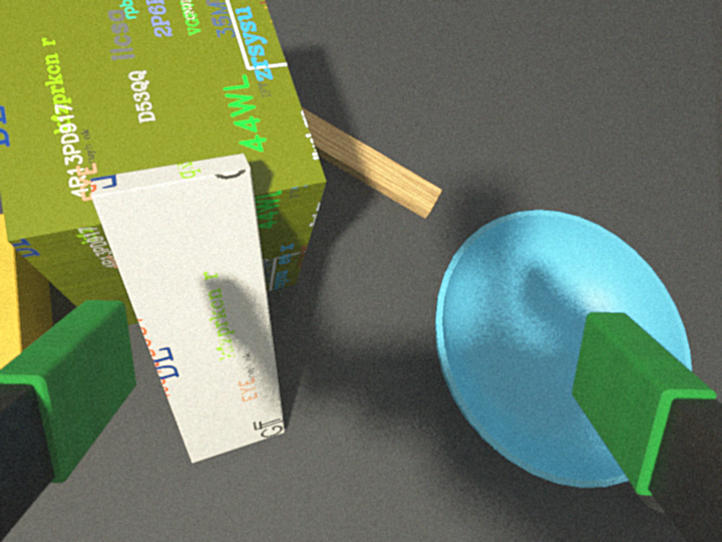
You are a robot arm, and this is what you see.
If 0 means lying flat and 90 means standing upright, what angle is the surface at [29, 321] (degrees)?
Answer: 90
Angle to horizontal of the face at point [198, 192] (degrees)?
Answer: 60
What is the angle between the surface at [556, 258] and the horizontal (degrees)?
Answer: 47
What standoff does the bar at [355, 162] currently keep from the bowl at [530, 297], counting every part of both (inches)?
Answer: 1.5
